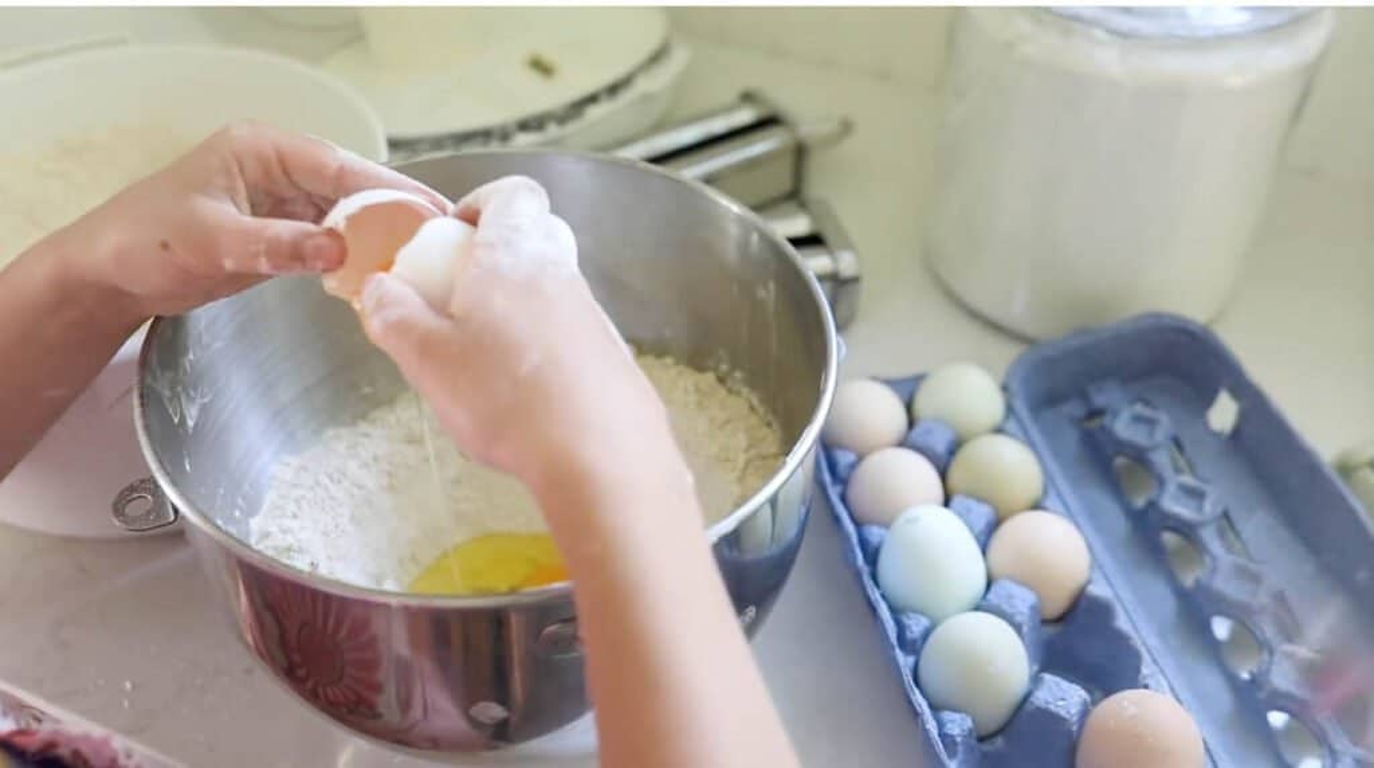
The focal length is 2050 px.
### Wider than 90 mm? I mean the white egg near (976,669). Return JSON.
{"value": false}

